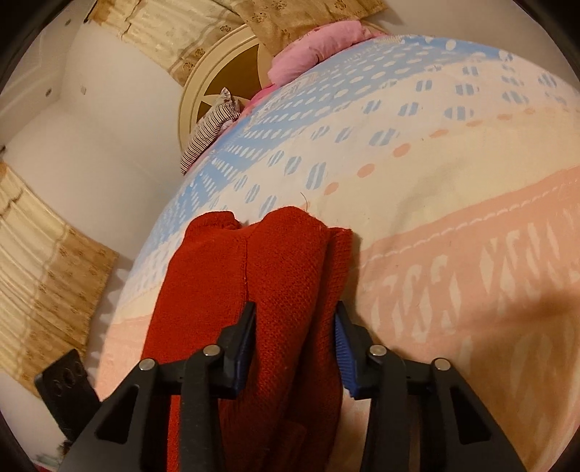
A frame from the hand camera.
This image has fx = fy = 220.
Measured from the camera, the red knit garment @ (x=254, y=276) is 12 centimeters away.
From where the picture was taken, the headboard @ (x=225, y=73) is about 113 centimeters away.
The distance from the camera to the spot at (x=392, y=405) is 5 centimeters.
